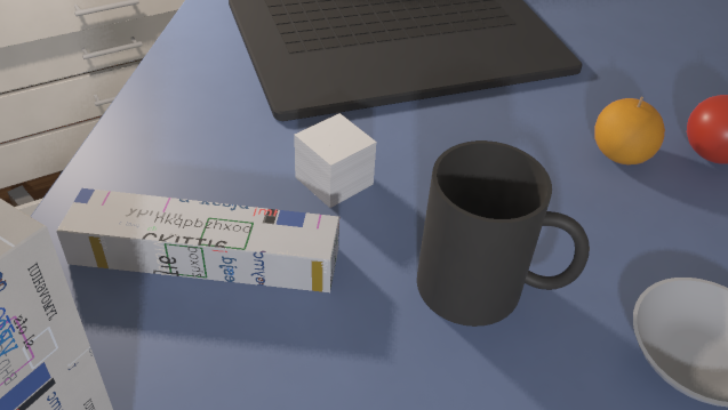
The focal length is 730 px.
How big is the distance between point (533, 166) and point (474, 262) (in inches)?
3.16

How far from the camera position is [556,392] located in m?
0.49

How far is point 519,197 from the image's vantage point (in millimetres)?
523

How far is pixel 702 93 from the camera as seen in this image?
2.480 ft

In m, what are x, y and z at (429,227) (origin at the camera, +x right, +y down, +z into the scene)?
(0.045, 0.016, 0.498)

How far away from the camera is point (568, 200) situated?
2.055ft

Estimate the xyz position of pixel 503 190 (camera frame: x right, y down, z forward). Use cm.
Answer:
(10.3, -1.1, 53.0)

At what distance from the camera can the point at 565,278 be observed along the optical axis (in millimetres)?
508

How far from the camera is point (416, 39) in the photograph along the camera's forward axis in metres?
0.78

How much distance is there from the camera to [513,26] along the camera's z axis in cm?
80.9

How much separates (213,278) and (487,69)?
1.205 feet

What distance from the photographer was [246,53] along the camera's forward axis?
763 millimetres

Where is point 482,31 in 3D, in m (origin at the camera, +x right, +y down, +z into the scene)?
(0.133, -0.194, 0.798)

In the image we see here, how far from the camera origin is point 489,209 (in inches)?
21.60
